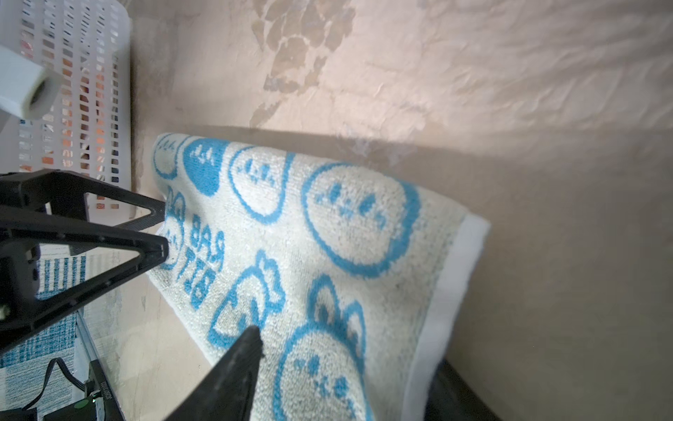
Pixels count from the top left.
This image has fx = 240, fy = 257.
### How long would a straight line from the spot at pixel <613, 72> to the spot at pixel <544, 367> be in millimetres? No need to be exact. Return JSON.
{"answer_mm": 84}

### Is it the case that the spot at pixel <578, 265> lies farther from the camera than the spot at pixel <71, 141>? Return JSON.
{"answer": false}

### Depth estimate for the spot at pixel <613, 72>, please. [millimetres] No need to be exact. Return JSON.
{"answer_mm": 66}

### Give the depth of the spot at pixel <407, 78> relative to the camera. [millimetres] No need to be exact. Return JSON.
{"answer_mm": 101}

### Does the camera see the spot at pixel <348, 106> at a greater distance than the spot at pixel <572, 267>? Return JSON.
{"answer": true}

